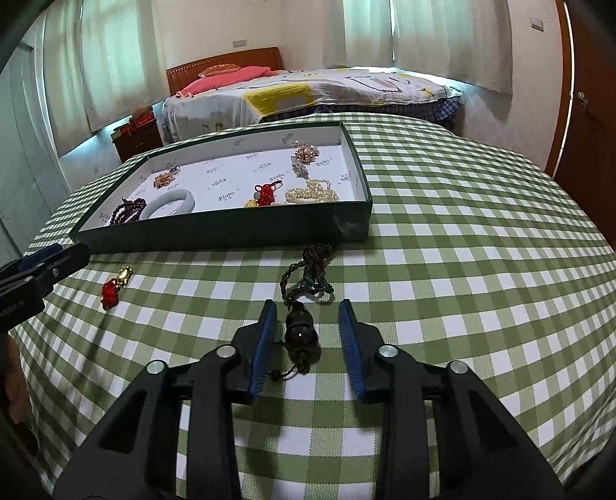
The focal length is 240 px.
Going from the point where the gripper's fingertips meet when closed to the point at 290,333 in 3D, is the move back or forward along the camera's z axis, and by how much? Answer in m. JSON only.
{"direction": "back", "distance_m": 0.018}

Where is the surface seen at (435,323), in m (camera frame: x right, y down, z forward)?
(0.073, 0.044, 0.118)

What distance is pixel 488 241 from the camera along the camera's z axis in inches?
6.29

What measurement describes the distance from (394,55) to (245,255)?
6.442 ft

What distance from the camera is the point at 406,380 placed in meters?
0.061

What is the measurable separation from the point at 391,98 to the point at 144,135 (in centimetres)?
203.6

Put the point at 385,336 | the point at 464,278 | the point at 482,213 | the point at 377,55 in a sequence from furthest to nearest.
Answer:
the point at 377,55 > the point at 482,213 > the point at 464,278 > the point at 385,336

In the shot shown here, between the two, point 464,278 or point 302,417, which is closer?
point 302,417

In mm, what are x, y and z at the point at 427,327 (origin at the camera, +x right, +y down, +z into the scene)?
(68, 45, 118)

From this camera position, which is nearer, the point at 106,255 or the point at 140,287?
the point at 140,287

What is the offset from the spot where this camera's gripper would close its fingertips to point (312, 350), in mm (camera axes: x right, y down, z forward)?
(1, 14, -20)

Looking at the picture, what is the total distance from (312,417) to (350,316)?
0.173ft

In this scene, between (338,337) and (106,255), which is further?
(106,255)

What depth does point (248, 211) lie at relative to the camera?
0.151 metres

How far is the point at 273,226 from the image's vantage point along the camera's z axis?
0.525 ft

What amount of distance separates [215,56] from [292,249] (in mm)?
2835

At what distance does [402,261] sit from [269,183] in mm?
161

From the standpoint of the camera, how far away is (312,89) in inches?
24.25

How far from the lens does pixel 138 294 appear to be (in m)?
0.151

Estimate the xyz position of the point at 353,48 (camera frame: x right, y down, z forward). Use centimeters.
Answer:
(37.2, -164.4, 141.2)

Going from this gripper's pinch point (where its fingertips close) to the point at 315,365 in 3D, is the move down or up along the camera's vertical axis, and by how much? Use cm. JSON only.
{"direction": "down", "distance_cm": 2.3}

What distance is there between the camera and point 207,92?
4.926 ft

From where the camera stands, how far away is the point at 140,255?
184mm

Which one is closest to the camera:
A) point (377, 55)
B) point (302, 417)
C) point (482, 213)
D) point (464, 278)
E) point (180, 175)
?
point (302, 417)

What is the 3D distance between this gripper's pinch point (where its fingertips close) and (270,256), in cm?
5.8

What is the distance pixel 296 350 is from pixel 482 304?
0.120m

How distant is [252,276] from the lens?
0.157 m
